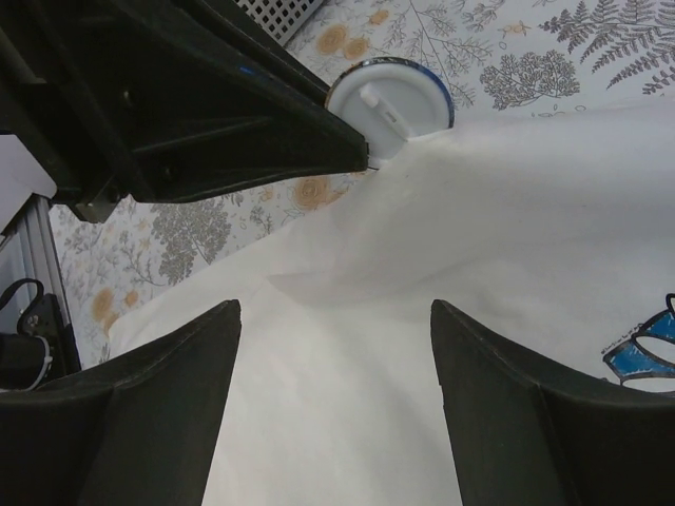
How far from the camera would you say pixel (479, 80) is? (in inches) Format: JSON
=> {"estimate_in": 13.2}
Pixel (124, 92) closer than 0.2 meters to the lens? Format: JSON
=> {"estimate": true}
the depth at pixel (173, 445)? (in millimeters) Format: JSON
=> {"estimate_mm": 92}
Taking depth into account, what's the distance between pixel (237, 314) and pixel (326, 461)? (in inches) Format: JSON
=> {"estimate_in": 7.6}
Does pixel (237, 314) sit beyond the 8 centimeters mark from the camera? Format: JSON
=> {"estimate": true}
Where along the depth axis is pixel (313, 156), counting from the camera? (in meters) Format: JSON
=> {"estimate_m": 0.147}
